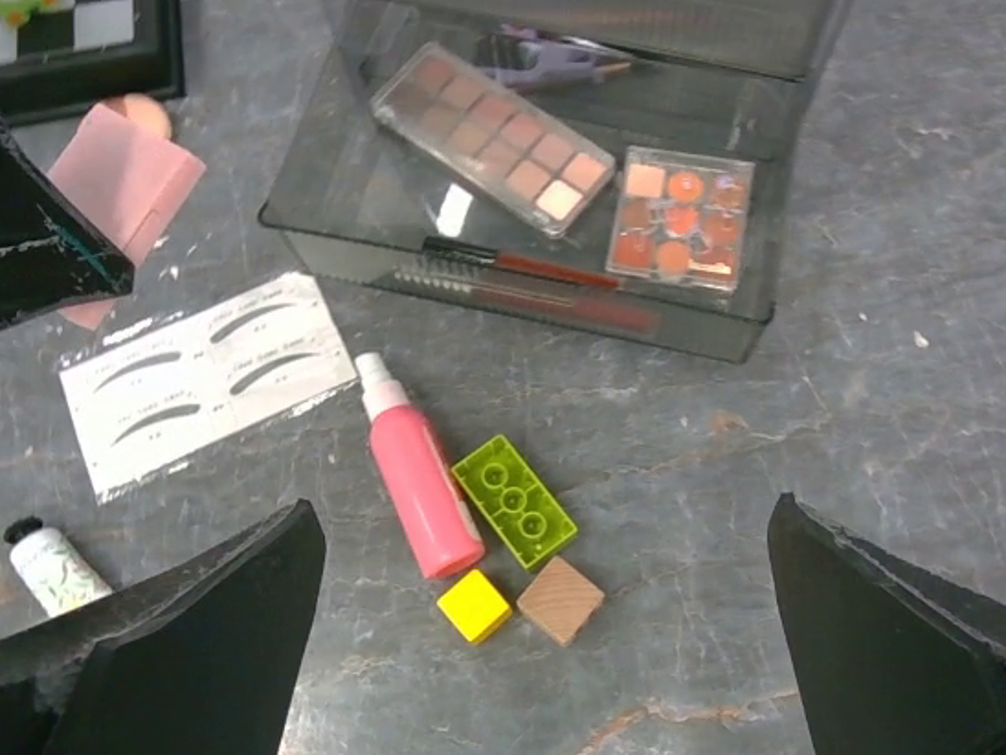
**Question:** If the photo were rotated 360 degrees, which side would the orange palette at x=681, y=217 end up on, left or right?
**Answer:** right

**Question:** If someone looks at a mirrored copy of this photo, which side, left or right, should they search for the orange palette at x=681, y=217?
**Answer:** left

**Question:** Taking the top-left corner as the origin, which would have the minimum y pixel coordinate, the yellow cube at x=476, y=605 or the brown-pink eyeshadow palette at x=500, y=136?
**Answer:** the brown-pink eyeshadow palette

